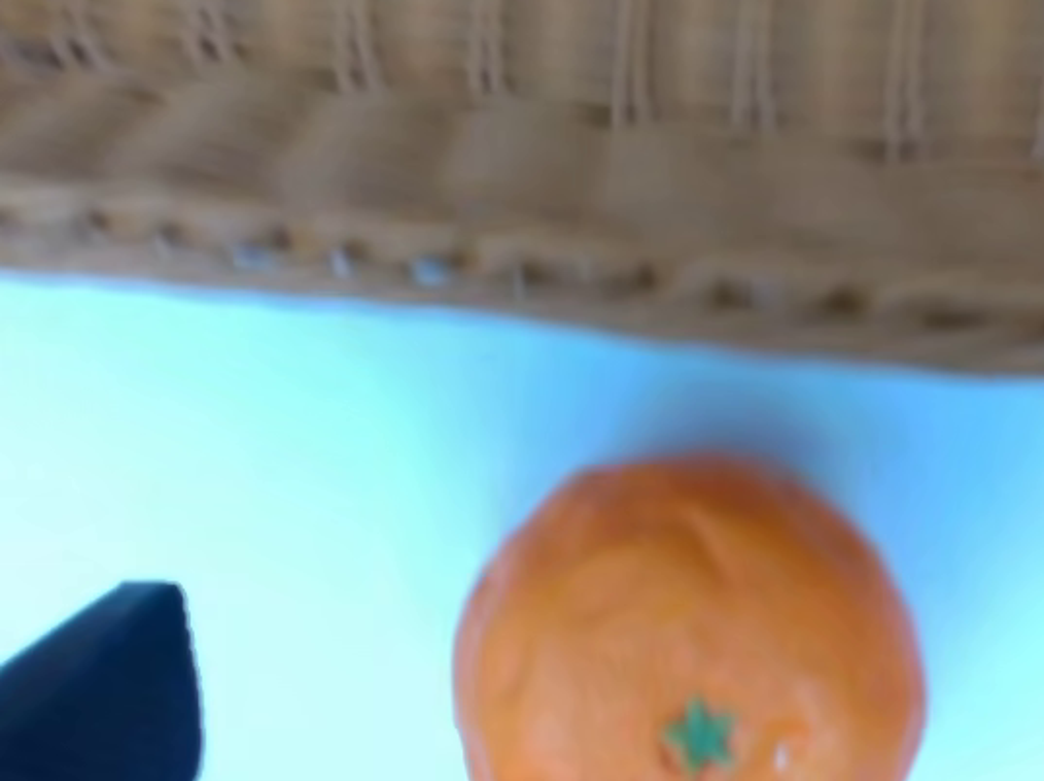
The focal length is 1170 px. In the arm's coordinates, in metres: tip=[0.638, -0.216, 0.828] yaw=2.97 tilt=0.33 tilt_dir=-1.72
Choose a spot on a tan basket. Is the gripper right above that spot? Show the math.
Tan basket: at (891, 109)
Spot straight below the gripper: (651, 514)
Offset right in the picture ≈ 0.041 m
Offset up in the picture ≈ 0.063 m
Picture right, in the arm's axes = (cos(yaw), sin(yaw)) = (cos(2.97), sin(2.97)) = (-0.985, 0.171)
Picture up, in the arm's axes = (-sin(yaw), cos(yaw)) = (-0.171, -0.985)
Move = offset right × picture right + offset up × picture up = 0.041 × (-0.985, 0.171) + 0.063 × (-0.171, -0.985) = (-0.051, -0.055) m
New position = tip + move = (0.638, -0.216) + (-0.051, -0.055) = (0.587, -0.271) m
Distance to move = √((-0.051)² + (-0.055)²) = 0.075 m
Lined up (within 0.02 m)? 0.075 ≥ 0.02, so no
